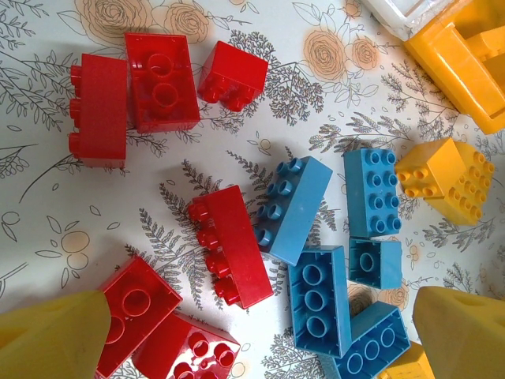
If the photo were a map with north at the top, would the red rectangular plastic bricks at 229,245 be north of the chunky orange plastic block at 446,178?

no

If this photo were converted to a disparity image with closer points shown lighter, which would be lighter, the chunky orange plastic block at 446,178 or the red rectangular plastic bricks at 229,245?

the red rectangular plastic bricks

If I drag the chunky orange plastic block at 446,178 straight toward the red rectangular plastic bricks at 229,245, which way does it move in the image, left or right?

left

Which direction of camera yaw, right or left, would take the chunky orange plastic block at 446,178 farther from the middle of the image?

left

